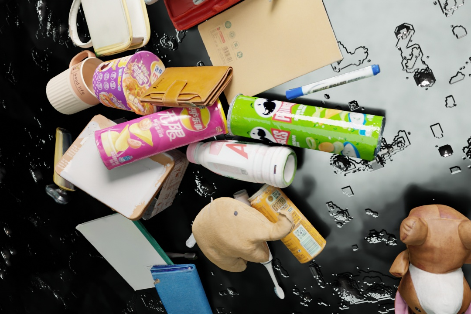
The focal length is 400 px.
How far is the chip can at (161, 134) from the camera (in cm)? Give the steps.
Edges: (98, 151), (223, 112)
True size across the line of sight ~ 22.0 cm
Apparent size = sqrt((223 - 98)**2 + (151 - 112)**2) = 131 px
Distance = focal length * true size / apparent size = 400 * 22.0 / 131 = 67.2 cm
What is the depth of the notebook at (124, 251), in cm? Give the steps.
Edges: (92, 220), (154, 286)
True size across the line of sight ~ 19.1 cm
Apparent size = sqrt((154 - 92)**2 + (286 - 220)**2) = 91 px
Distance = focal length * true size / apparent size = 400 * 19.1 / 91 = 84.0 cm
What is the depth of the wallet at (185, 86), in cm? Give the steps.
Edges: (139, 99), (232, 68)
True size across the line of sight ~ 16.2 cm
Apparent size = sqrt((232 - 139)**2 + (99 - 68)**2) = 98 px
Distance = focal length * true size / apparent size = 400 * 16.2 / 98 = 66.1 cm
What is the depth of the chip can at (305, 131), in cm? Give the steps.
Edges: (227, 115), (380, 138)
True size across the line of sight ~ 24.4 cm
Apparent size = sqrt((380 - 227)**2 + (138 - 115)**2) = 155 px
Distance = focal length * true size / apparent size = 400 * 24.4 / 155 = 63.0 cm
